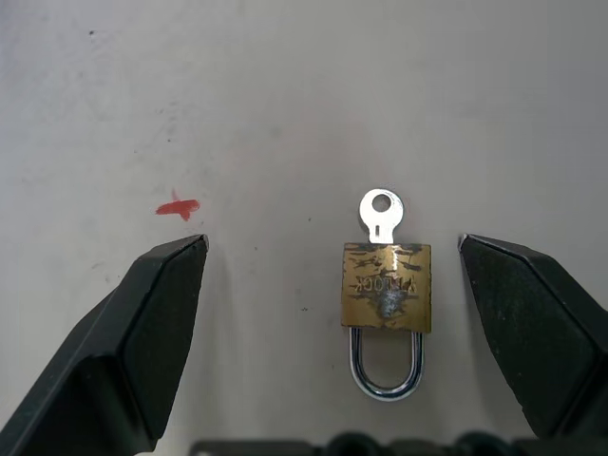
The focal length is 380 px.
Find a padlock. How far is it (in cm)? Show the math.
Position in the image: (385, 275)
Endpoints: (386, 190), (386, 401)
Size in pixels = 401 − 190 = 211 px
Real size ≈ 5.5 cm
Depth = focal length × real size / size in pixels = 380 × 5.5 / 211 = 9.9 cm
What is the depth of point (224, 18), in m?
0.131
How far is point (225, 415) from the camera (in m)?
0.101
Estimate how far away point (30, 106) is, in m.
0.141
